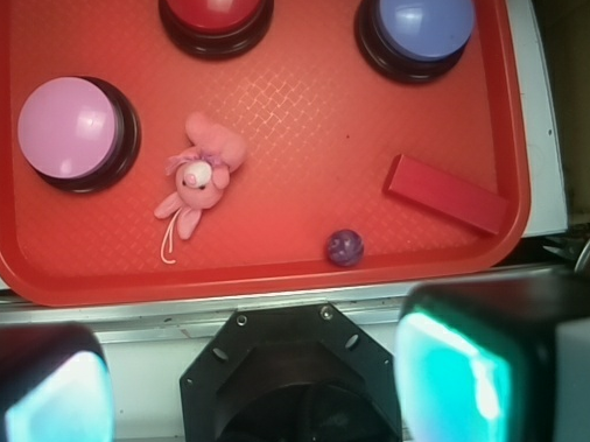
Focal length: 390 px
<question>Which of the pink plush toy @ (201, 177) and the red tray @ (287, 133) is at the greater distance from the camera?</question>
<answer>red tray</answer>
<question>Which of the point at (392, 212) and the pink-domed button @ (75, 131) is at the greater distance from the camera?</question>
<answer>point at (392, 212)</answer>
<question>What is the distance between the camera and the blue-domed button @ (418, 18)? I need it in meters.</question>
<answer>0.264</answer>
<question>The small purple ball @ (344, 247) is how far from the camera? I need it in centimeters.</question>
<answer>27.8</answer>
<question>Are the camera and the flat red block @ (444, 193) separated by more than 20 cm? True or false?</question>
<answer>True.</answer>
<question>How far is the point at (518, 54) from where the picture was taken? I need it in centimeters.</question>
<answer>31.2</answer>
